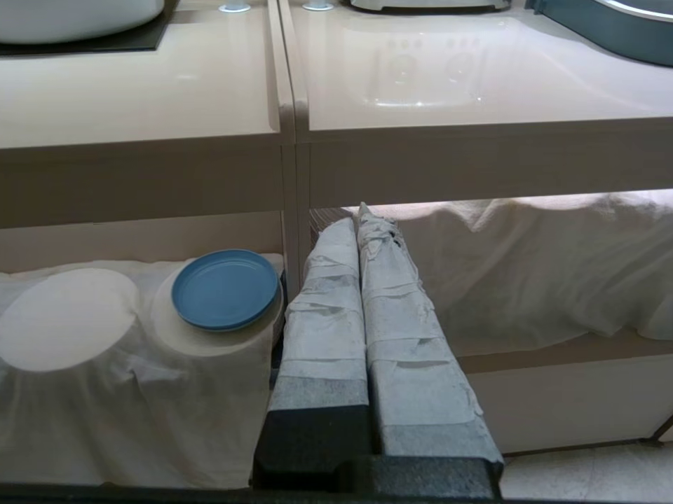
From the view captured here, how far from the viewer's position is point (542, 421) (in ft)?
3.332

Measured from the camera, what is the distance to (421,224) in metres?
0.695

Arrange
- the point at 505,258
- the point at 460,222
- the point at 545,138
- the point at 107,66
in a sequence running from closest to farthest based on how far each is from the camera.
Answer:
the point at 545,138
the point at 107,66
the point at 460,222
the point at 505,258

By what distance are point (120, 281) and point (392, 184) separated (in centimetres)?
59.9

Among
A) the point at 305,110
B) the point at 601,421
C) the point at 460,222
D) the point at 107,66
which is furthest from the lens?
the point at 601,421

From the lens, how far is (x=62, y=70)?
0.563 metres

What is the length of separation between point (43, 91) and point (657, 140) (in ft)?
2.307

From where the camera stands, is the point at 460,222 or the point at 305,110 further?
the point at 460,222

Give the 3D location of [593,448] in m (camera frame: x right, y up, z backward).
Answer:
(0.641, -0.492, -1.142)

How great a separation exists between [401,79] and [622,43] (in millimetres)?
326

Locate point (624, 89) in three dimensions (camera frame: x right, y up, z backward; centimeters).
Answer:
(34.2, 19.4, -54.9)

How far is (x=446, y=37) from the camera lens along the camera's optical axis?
69.3cm

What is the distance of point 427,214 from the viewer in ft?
2.263

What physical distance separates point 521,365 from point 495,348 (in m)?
0.056

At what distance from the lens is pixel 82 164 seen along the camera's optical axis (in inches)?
17.25

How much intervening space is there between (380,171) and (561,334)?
59.2 cm

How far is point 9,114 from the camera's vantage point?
0.469m

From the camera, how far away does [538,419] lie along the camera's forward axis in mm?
1008

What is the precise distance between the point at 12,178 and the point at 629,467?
137.0 centimetres

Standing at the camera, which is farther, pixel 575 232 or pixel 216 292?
pixel 216 292

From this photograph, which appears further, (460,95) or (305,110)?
(460,95)

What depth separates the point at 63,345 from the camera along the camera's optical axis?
74.2cm

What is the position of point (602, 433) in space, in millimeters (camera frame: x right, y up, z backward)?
(641, -440, -1105)
